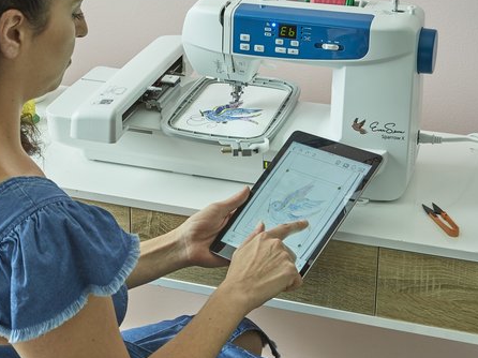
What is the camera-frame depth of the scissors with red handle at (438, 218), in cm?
155.2
